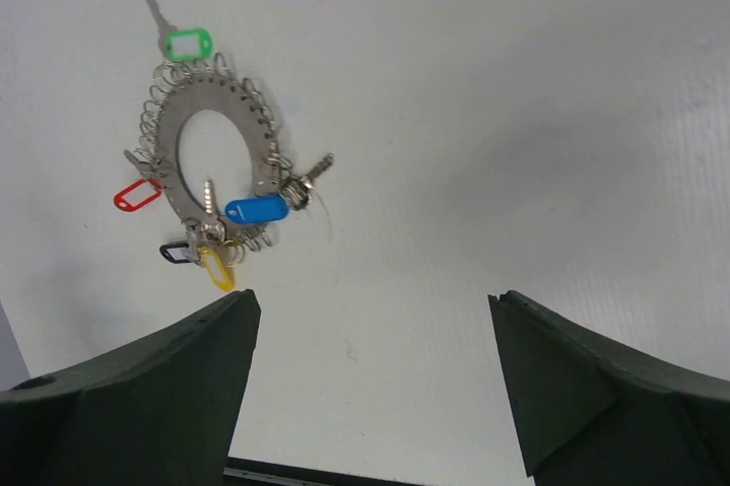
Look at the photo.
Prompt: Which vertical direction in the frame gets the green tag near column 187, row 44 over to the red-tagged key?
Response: down

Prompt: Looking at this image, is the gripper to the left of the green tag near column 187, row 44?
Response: Nope

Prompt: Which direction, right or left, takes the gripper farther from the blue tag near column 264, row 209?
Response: right

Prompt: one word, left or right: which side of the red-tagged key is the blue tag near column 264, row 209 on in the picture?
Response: right

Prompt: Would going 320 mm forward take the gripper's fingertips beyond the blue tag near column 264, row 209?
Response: Yep

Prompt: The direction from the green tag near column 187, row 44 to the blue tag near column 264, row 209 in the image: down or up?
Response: down

